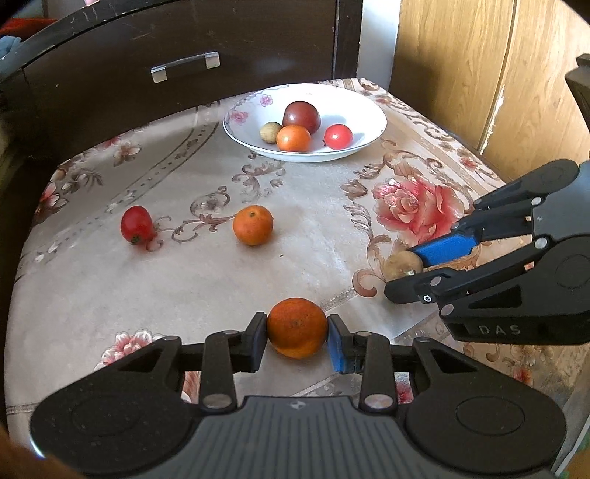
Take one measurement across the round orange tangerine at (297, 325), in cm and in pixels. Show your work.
Real size ≈ 3.4 cm
Endpoints: (297, 297), (297, 359)
Apparent size = 359 - 297 = 62 px
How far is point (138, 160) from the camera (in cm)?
29.0
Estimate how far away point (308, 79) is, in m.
0.37
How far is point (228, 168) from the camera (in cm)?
27.6
